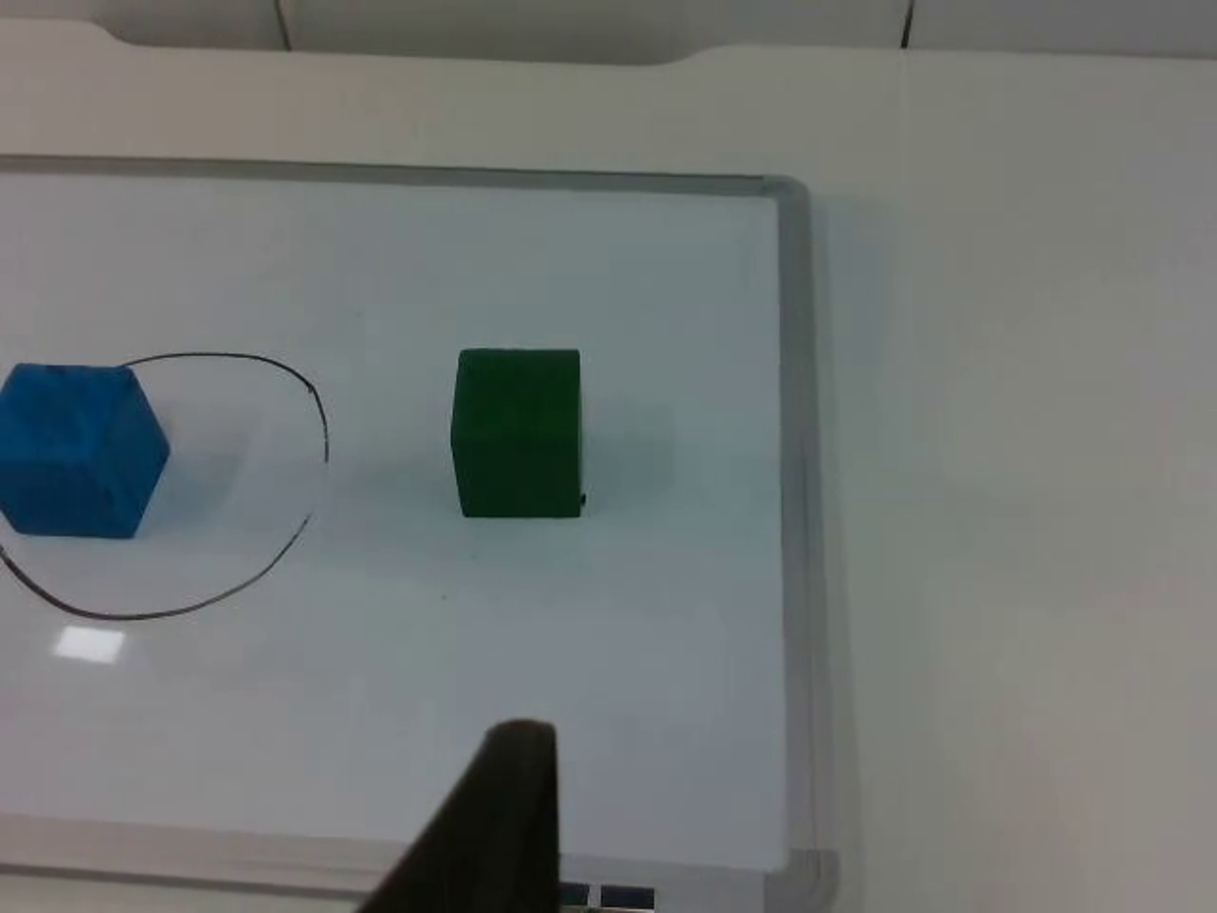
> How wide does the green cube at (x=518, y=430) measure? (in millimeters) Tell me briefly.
From the image, the width of the green cube at (x=518, y=430) is estimated at 48 mm.
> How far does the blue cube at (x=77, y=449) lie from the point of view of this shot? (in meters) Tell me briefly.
In camera coordinates, the blue cube at (x=77, y=449) has a depth of 0.433 m.
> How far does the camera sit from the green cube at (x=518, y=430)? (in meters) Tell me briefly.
The green cube at (x=518, y=430) appears at a camera distance of 0.432 m.
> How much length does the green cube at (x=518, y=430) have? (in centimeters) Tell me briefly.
The object referred to as the green cube at (x=518, y=430) is roughly 6.8 cm long.
